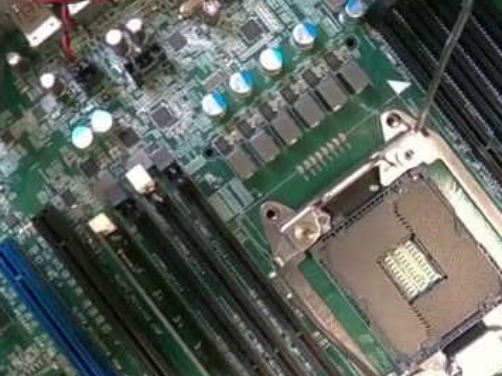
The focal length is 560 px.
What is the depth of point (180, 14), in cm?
21.1
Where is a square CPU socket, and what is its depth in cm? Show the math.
Location: (406, 260)
Edges: (365, 208), (461, 332)
Size in the image = √((461 - 365)² + (332 - 208)²) = 157 px
True size ≈ 5.7 cm
Depth = focal length · true size / size in the image = 560 · 5.7 / 157 = 20.3 cm
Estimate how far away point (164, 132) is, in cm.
21.2
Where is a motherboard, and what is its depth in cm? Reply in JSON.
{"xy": [193, 211], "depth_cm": 20.8}
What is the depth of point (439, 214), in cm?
20.4
